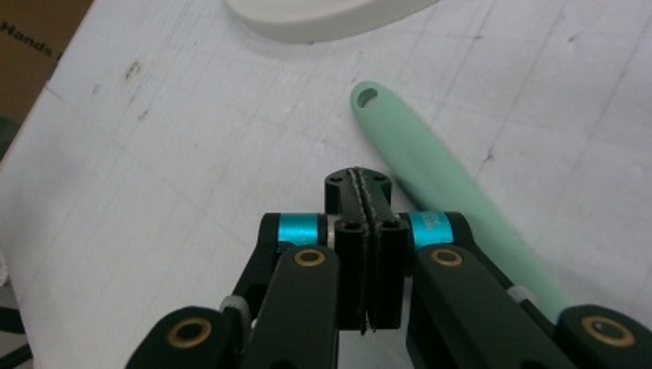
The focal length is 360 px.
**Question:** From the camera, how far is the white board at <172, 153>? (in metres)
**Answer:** 0.184 metres

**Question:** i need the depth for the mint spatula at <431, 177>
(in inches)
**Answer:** 3.8 inches

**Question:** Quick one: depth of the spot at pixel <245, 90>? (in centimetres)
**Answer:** 16.8 centimetres

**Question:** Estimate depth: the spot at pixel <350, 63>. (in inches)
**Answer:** 5.4 inches

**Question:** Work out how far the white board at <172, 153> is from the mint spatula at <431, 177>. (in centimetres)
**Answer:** 13.9 centimetres

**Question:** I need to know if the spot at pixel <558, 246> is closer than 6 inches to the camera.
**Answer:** yes

